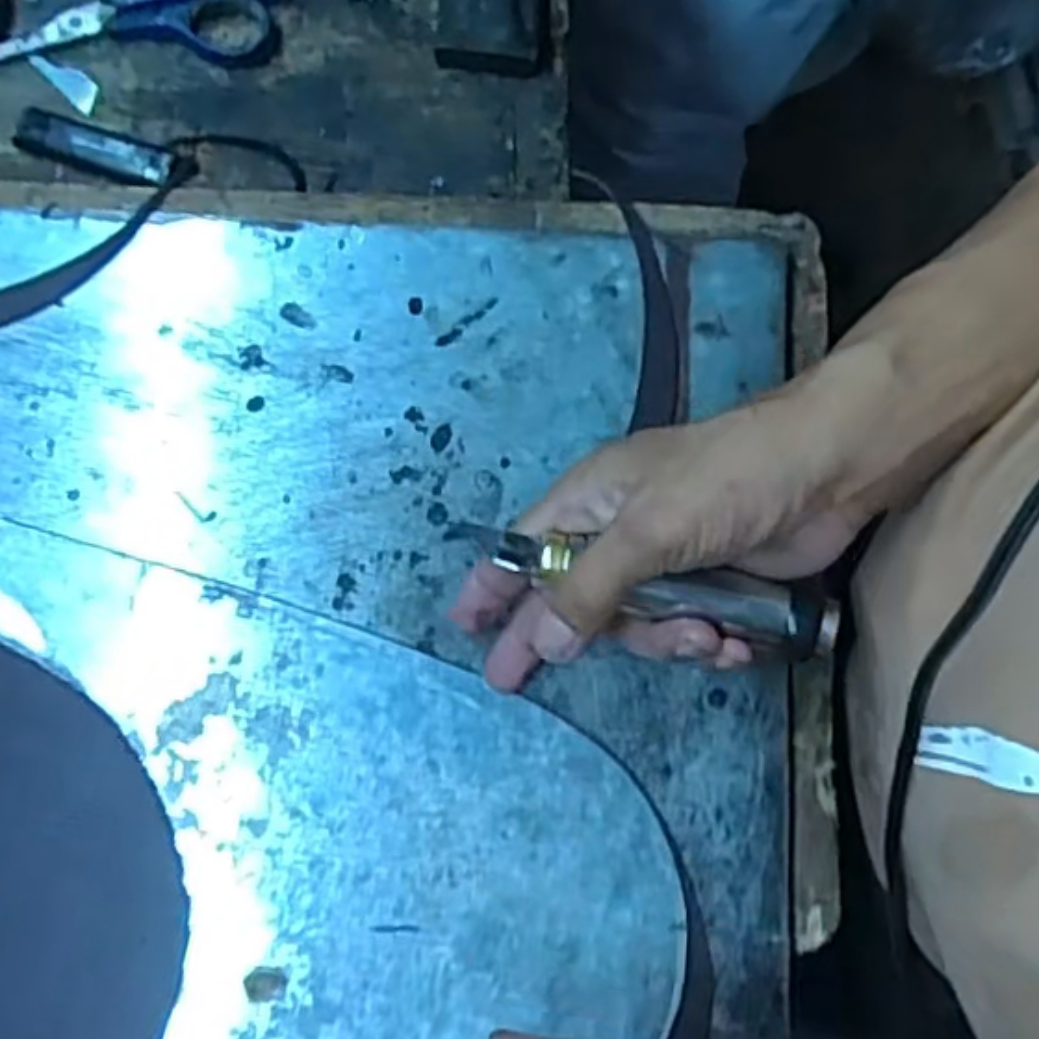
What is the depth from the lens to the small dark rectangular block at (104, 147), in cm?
53.2
